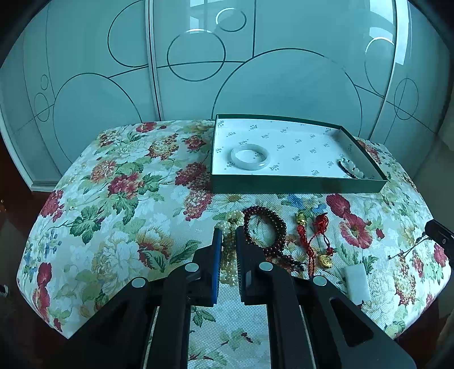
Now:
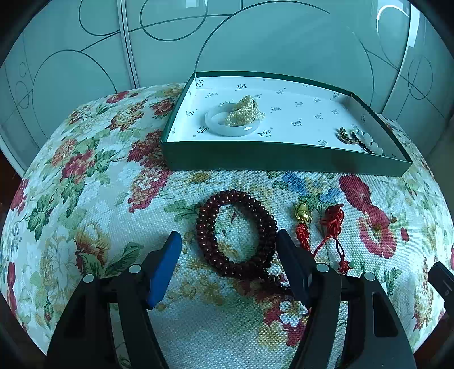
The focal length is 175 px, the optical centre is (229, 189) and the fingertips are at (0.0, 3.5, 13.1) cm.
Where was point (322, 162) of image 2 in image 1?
[314, 187]
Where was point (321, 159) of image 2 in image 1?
[313, 185]
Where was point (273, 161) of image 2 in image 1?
[281, 188]
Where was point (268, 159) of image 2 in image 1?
[278, 187]
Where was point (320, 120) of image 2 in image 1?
[314, 154]
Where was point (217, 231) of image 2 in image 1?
[249, 231]
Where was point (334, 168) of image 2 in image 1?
[323, 190]
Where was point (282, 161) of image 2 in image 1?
[287, 187]
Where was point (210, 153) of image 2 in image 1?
[241, 182]
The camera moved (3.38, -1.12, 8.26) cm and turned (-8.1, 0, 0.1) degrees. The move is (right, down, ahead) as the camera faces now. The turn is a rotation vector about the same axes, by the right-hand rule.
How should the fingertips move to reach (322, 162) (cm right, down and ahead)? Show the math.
Match in image 1: (314, 187)
Lens distortion: too large to triangulate
Depth ≈ 15.3 cm
Right of the camera ≈ 9.2 cm
Down from the camera ≈ -2.7 cm
From the fingertips = (right, down, depth) - fingertips = (9.2, -2.7, 15.3) - (0.0, 3.5, 13.1) = (9.2, -6.2, 2.2) cm
Is that point where the fingertips would close? no
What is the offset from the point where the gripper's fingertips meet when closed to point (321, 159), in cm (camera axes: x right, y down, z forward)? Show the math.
Match in image 1: (313, 185)
Lens distortion: too large to triangulate
Depth ≈ 15.0 cm
Right of the camera ≈ 8.9 cm
Down from the camera ≈ -2.9 cm
From the fingertips = (right, down, depth) - fingertips = (8.9, -2.9, 15.0) - (0.0, 3.5, 13.1) = (8.9, -6.4, 1.9) cm
Is that point where the fingertips would close? no
